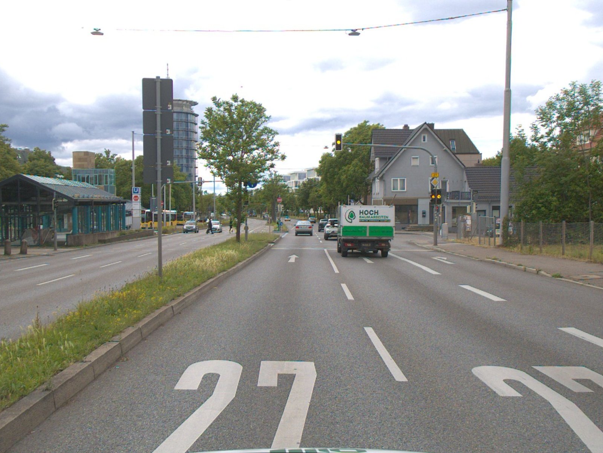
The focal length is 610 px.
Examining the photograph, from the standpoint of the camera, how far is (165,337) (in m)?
7.91

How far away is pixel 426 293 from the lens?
1329cm

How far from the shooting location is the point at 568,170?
29133 mm

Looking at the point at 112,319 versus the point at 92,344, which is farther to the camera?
the point at 112,319

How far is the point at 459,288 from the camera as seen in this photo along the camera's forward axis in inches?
559

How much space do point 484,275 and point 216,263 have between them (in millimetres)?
7681

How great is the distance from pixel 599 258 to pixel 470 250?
32.0 ft

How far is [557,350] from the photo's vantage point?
7482mm

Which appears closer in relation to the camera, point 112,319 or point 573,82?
point 112,319

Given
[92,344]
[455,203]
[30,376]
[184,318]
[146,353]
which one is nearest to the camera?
[30,376]

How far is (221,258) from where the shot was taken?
18460mm

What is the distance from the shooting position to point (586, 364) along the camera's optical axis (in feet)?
22.4

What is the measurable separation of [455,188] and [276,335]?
66452mm

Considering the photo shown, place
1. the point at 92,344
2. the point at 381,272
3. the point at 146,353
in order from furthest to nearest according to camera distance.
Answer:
the point at 381,272, the point at 146,353, the point at 92,344

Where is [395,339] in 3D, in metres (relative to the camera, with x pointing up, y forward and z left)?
(-1.41, 8.02, -1.24)

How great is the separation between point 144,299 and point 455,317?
16.3 ft

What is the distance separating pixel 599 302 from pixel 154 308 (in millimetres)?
8417

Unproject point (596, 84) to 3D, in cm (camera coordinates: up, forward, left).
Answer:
(624, 2846, -1366)

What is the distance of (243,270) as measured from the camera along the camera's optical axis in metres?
18.5

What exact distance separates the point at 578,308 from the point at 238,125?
72.6 feet

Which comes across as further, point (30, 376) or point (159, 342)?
point (159, 342)

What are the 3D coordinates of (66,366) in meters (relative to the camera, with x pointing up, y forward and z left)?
(-1.21, 5.46, 2.13)

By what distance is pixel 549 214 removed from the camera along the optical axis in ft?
96.3
